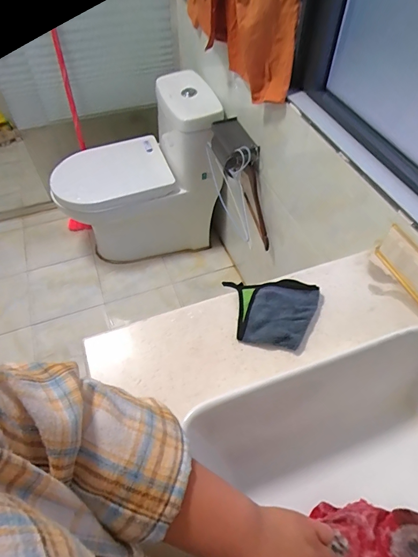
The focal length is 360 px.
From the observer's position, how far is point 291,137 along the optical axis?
0.975 meters

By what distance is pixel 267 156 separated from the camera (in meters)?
1.091

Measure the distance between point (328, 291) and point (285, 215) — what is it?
524 mm

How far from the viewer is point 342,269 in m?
0.673

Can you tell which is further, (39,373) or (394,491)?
(394,491)

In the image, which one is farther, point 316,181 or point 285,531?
point 316,181

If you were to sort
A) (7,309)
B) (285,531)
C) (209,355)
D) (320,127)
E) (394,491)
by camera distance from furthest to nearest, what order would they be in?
1. (7,309)
2. (320,127)
3. (209,355)
4. (394,491)
5. (285,531)

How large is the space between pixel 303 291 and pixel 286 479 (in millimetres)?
300

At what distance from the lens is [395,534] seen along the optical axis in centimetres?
40.2

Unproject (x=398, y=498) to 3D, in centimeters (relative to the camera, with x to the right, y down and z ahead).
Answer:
(22.6, 26.1, 42.9)

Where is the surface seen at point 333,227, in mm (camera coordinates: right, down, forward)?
(301, -124, 876)

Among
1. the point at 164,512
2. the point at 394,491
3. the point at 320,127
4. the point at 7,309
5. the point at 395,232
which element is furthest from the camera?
the point at 7,309

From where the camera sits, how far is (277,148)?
1.050 m

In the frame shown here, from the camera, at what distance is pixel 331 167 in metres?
0.825

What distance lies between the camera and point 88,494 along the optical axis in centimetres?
27.2

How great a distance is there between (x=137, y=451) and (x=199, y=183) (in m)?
1.231

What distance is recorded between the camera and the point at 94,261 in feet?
5.568

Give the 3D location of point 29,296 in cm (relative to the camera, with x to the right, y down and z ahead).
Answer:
(-71.3, 7.1, 143.3)

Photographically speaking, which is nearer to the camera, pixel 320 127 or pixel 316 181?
pixel 320 127

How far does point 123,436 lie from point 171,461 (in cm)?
4.7

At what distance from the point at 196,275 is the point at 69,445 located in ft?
4.444

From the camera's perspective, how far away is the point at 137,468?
0.283 metres

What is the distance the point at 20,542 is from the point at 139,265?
1462mm
